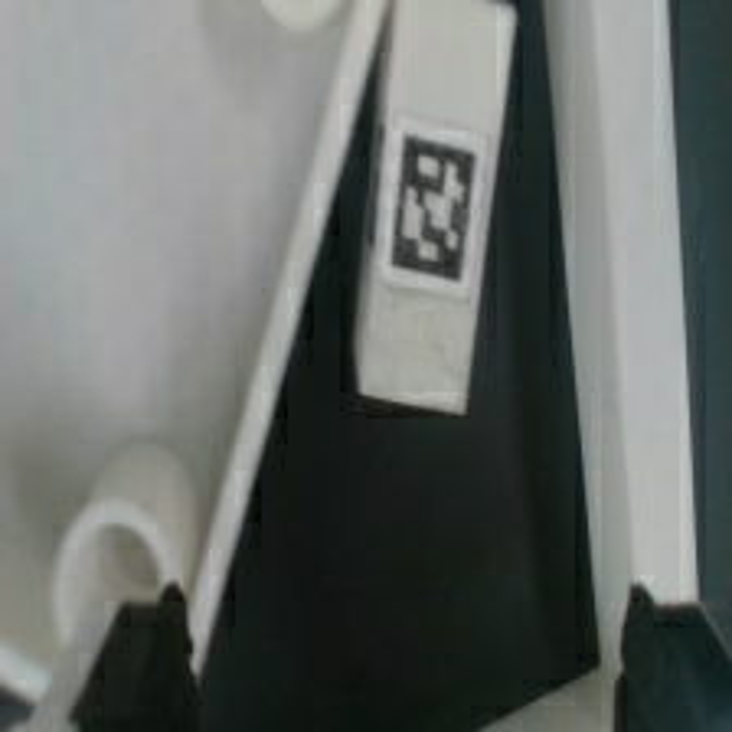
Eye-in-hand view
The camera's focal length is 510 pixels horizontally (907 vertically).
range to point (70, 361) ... 15.7 centimetres
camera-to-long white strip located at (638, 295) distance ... 14.5 centimetres
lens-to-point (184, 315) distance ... 15.9 centimetres
